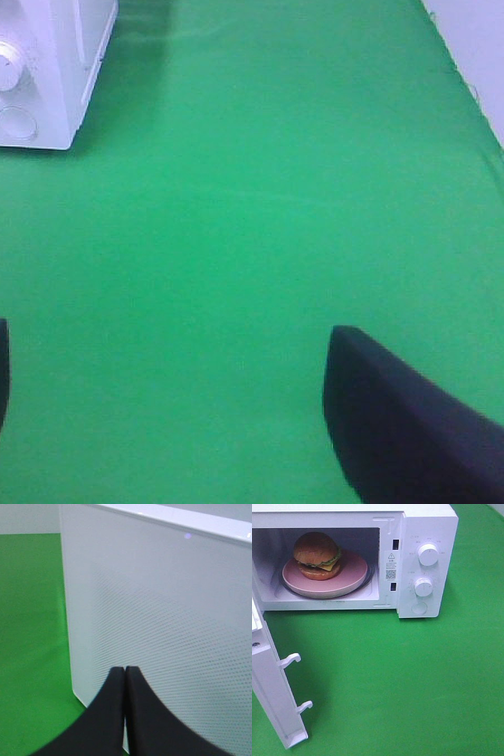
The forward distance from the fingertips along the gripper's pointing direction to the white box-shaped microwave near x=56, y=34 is 38.1cm.
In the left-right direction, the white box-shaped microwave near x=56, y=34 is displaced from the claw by 8.8cm left.
